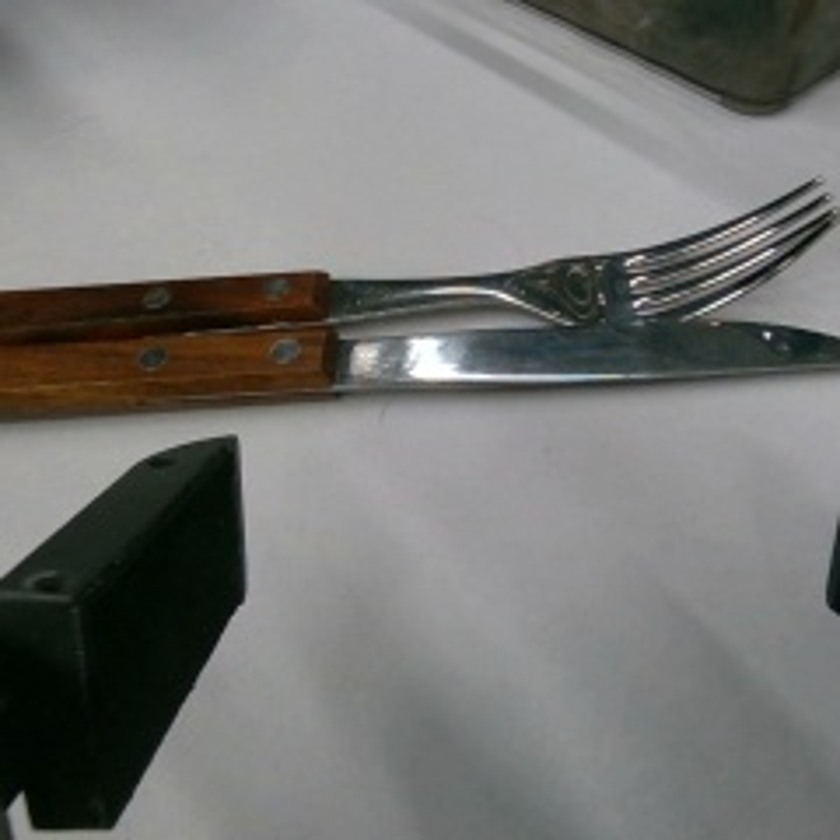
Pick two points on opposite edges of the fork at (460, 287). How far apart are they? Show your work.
Physical size ≈ 16.3 cm
Edge pixels: (40, 342), (818, 241)
Size in pixels = √((818 − 40)² + (342 − 241)²) = 785 px
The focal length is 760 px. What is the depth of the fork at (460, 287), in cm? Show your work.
Distance from the camera = focal length × physical size ÷ size in pixels = 760 × 16.3 ÷ 785 = 15.8 cm
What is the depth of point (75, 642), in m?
0.061
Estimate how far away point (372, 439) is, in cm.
14.6
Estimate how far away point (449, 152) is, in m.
0.199
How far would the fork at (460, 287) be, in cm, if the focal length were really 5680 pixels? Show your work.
Distance from the camera = focal length × physical size ÷ size in pixels = 5680 × 16.3 ÷ 785 = 117.9 cm
